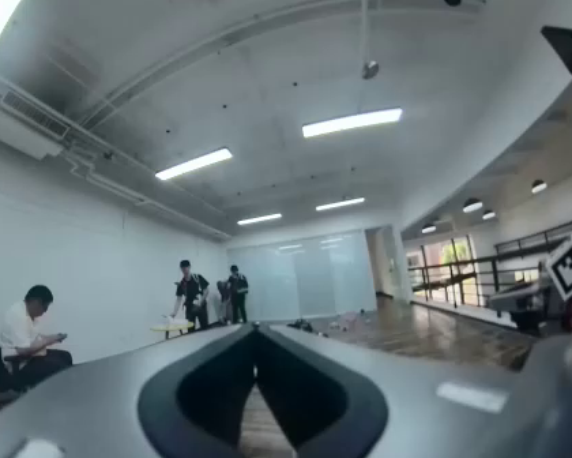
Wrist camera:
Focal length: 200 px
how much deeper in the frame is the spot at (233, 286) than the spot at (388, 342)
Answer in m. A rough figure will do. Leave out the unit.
1.9
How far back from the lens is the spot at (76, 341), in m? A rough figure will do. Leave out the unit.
1.7
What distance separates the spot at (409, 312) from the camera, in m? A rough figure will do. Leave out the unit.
4.0
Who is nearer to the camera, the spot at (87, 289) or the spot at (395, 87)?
spot at (87, 289)
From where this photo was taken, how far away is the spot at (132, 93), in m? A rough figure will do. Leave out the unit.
1.7
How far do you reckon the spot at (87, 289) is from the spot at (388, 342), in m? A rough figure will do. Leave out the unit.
4.3
